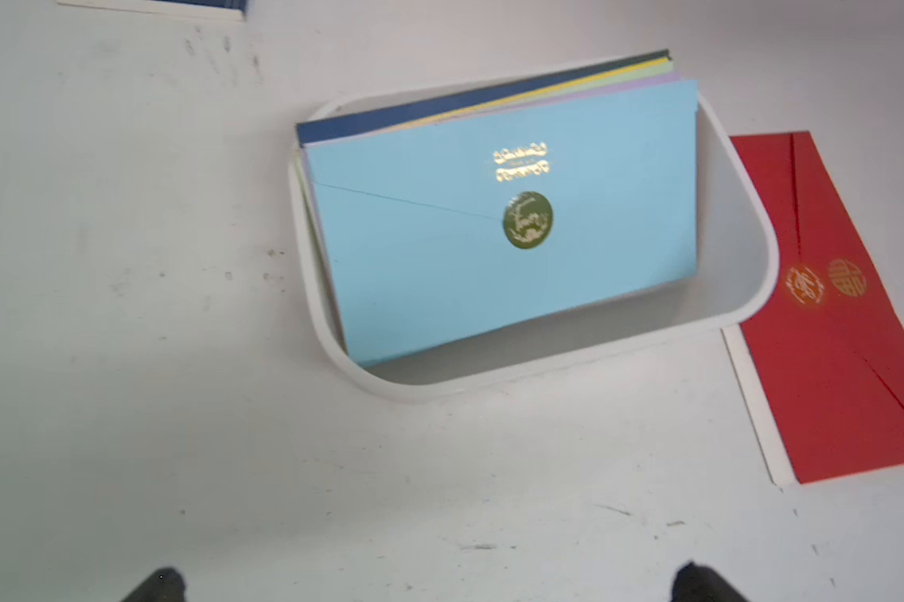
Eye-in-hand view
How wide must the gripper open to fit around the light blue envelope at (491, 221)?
10.5 cm
